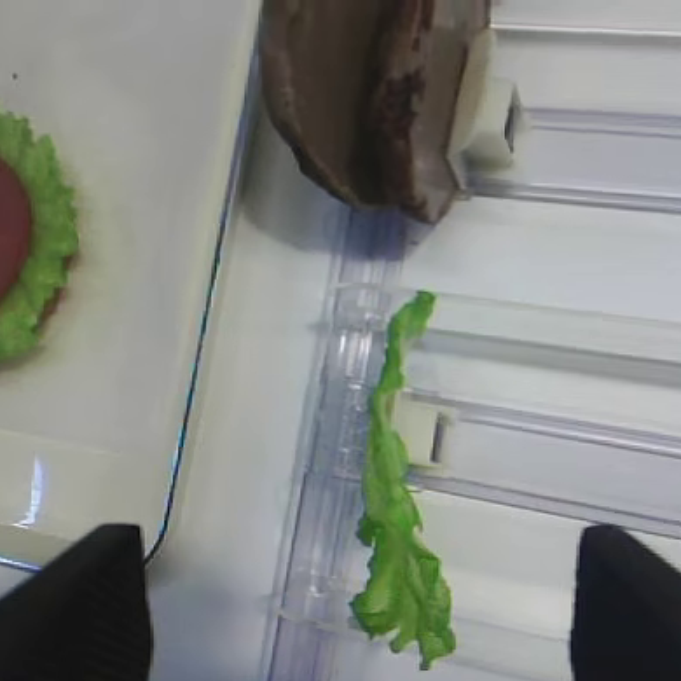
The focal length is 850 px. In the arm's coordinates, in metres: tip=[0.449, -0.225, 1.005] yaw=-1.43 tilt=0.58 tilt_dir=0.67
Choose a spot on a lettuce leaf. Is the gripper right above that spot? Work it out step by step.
Lettuce leaf: at (398, 507)
Going straight down, the gripper lands at: (531, 523)
Error right in the picture: about -0.020 m
Error up in the picture: about 0.007 m
Picture right, in the arm's axes = (cos(yaw), sin(yaw)) = (cos(-1.43), sin(-1.43)) = (0.140, -0.990)
Picture up, in the arm's axes = (-sin(yaw), cos(yaw)) = (0.990, 0.140)
Move = error right * picture right + error up * picture up = -0.020 * (0.140, -0.990) + 0.007 * (0.990, 0.140) = (0.004, 0.021) m
Goal = tip + move = (0.449, -0.225) + (0.004, 0.021) = (0.453, -0.204) m
Distance to move = sqrt(0.004^2 + 0.021^2) = 0.021 m
Lined up (within 0.02 m)? 0.021 >= 0.02, so no
